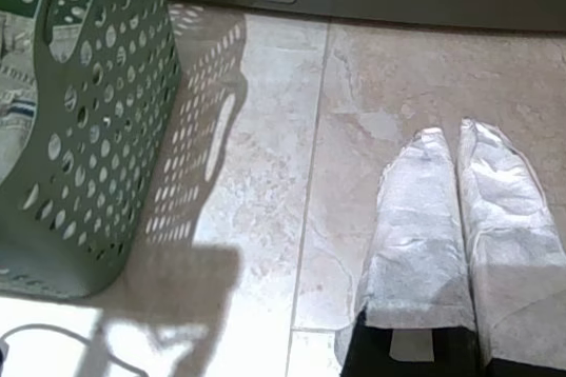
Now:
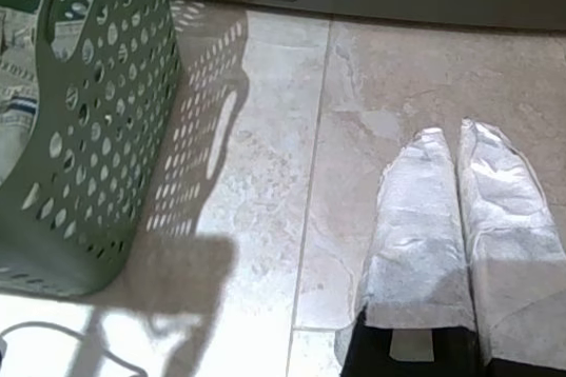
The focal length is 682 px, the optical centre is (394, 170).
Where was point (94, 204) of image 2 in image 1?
[93, 206]
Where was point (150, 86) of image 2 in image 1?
[148, 89]
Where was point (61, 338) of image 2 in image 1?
[64, 340]
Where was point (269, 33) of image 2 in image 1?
[267, 36]
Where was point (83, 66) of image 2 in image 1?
[82, 69]
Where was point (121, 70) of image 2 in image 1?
[120, 72]
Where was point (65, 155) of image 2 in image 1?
[64, 157]
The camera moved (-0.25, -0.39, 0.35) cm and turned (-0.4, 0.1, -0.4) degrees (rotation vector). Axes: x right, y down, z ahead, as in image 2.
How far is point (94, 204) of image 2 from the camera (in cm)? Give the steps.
Match in image 1: (93, 206)
Lens distortion: small
With the camera's turn undone = (93, 206) rotated by (0.4, -0.1, 0.4) degrees = (91, 199)
Shift in y = 199 - 204 = -5 px, too small to triangulate
Depth by eye ≈ 57.3 cm
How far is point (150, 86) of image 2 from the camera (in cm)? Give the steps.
Match in image 1: (148, 89)
Lens distortion: small
With the camera's turn undone = (148, 89) rotated by (0.4, -0.1, 0.4) degrees = (147, 82)
Shift in y = 82 - 86 = -4 px, too small to triangulate
Depth by eye ≈ 66.1 cm
